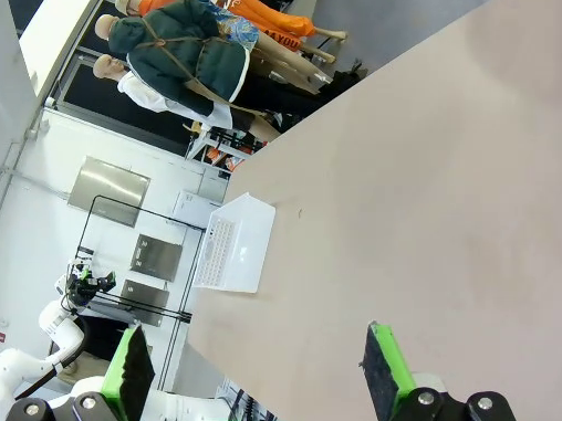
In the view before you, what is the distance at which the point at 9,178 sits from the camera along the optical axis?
3.554m

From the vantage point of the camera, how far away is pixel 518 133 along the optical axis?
13.98 inches

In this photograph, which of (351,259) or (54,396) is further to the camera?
(54,396)

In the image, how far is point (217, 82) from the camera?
6.766ft

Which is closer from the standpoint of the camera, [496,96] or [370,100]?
[496,96]

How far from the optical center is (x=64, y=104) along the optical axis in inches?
158.71

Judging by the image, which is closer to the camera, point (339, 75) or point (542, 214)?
point (542, 214)

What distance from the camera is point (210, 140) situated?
3269 mm

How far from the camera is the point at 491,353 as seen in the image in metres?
0.308

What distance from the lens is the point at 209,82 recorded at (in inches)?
81.36

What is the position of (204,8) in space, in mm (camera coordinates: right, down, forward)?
(-421, -1155, 2060)

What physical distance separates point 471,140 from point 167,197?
13.646 feet

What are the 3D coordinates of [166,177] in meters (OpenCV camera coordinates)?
(-1.271, -0.373, 4.344)

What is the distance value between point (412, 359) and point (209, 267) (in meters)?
0.719

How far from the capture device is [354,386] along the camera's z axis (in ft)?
1.498

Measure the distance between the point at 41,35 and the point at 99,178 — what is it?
1.752 metres

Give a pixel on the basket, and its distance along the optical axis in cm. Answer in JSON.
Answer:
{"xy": [236, 243], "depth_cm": 86.9}

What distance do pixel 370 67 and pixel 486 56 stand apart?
222.5cm
